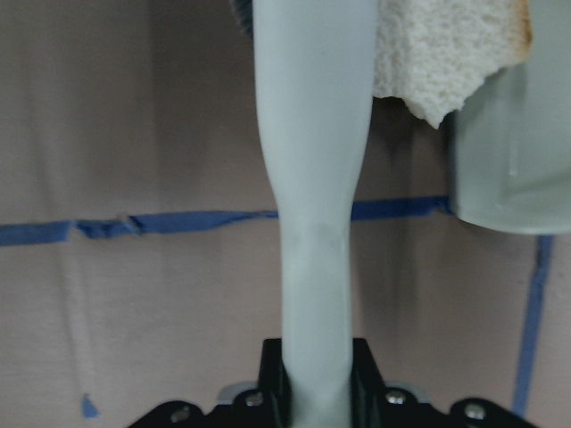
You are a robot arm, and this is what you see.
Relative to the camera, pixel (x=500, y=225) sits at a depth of 20.1cm.
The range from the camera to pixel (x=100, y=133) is 18.2cm.
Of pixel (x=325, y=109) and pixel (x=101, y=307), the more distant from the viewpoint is pixel (x=101, y=307).
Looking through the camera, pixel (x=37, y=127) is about 17.9cm away.
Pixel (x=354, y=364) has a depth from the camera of 13.8cm.
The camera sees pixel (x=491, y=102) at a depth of 19.3cm.
